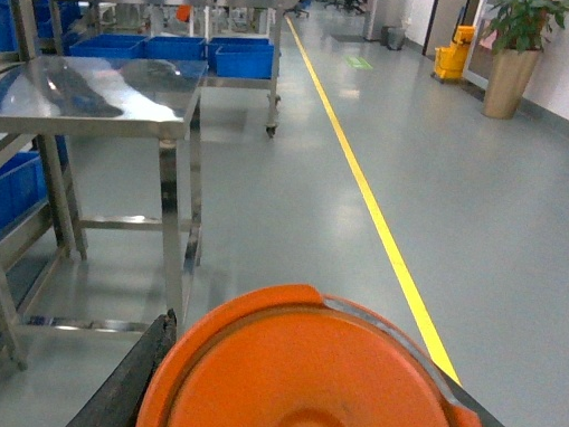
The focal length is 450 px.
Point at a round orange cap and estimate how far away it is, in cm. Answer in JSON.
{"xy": [307, 395], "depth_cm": 6.4}
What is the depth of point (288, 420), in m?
0.06
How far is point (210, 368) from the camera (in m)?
0.07
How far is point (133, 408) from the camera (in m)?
0.07
